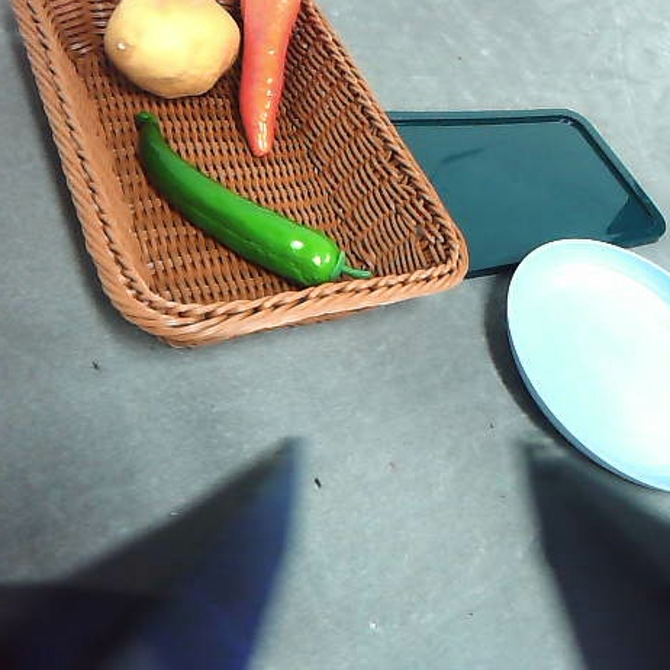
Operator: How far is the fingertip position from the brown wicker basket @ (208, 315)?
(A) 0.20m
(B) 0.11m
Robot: (A) 0.20m
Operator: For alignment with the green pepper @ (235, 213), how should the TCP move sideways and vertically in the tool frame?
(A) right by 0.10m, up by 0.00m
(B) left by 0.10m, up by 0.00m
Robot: (B) left by 0.10m, up by 0.00m
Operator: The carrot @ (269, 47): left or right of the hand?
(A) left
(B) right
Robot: (A) left
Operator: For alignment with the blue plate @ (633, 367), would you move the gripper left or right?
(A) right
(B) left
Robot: (A) right
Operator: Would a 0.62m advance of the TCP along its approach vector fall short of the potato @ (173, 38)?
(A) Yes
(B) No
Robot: (B) No
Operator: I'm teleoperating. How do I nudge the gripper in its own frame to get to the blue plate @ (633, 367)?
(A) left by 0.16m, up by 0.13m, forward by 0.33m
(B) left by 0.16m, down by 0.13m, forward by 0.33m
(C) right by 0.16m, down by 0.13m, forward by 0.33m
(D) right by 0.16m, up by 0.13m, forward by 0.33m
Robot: (C) right by 0.16m, down by 0.13m, forward by 0.33m
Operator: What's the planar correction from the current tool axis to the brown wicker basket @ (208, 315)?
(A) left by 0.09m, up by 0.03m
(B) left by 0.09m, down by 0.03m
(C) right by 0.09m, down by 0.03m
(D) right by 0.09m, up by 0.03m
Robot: (B) left by 0.09m, down by 0.03m
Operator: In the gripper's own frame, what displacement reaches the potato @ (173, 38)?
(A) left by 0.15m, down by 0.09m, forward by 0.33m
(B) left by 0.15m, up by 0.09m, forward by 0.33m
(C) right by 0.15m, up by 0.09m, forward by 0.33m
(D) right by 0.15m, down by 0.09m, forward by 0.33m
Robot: (B) left by 0.15m, up by 0.09m, forward by 0.33m
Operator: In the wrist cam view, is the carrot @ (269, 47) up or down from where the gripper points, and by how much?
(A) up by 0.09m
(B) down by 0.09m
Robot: (A) up by 0.09m
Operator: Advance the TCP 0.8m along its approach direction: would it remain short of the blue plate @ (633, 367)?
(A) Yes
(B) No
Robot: (B) No
